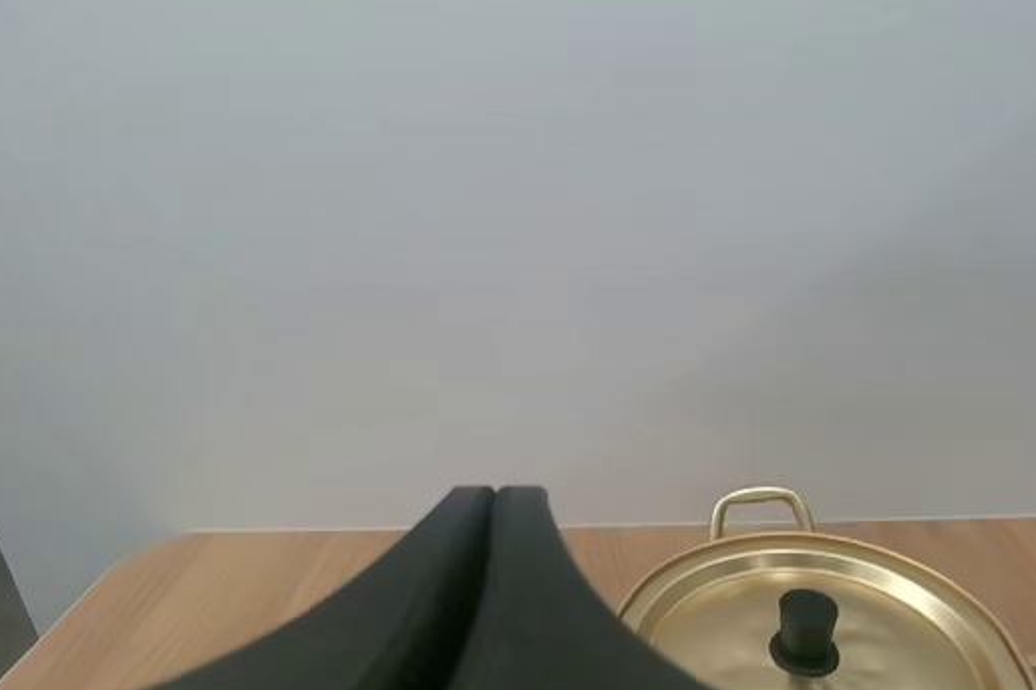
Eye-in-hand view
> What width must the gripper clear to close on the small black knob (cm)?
2.3
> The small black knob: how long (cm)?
3.3
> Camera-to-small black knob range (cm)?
30.7
